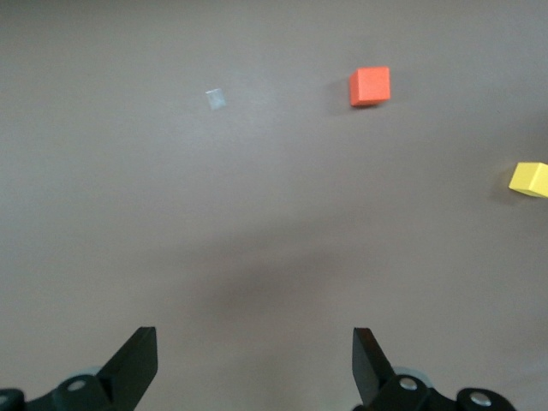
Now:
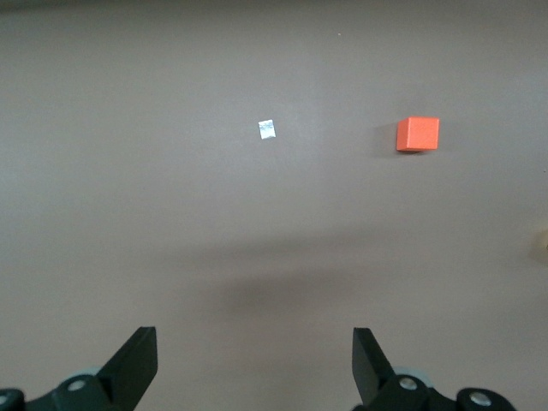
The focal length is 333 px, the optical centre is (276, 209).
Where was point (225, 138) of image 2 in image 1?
[174, 113]
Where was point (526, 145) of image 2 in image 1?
[478, 86]
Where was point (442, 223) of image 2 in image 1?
[404, 174]
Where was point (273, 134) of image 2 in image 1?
[223, 103]
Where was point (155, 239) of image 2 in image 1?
[116, 226]
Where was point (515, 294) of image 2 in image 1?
[482, 235]
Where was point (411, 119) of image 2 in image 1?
[360, 71]
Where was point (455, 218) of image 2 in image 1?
[417, 168]
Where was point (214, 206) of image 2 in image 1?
[172, 185]
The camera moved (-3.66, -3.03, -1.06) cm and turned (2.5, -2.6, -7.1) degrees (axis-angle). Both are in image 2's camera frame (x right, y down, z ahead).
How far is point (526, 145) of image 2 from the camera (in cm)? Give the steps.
Same point in image 1: (478, 86)
Lens distortion: small
Corrected for the turn = (478, 86) rotated by (-2.5, 2.6, 7.1) degrees = (509, 126)
Parallax in y = 126 − 145 = -19 px
Pixels from centre = 126 − 209 = -83 px
Depth = (focal length × move down − pixels from centre × move ahead) / parallax = (333 × (-3.03) − (-83) × (-1.06)) / (-19) = (-1008.99 − 87.98) / (-19) = -1096.97 / (-19) = 57.7 cm
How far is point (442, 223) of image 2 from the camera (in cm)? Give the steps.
Same point in image 1: (404, 174)
Lens distortion: small
Corrected for the turn = (404, 174) rotated by (-2.5, 2.6, 7.1) degrees = (424, 205)
Parallax in x = 424 − 442 = -18 px
Pixels from centre = 424 − 276 = 148 px
Depth = (focal length × move right − pixels from centre × move ahead) / parallax = (333 × (-3.66) − 148 × (-1.06)) / (-18) = (-1218.78 − (-156.88)) / (-18) = -1061.9 / (-18) = 59.0 cm
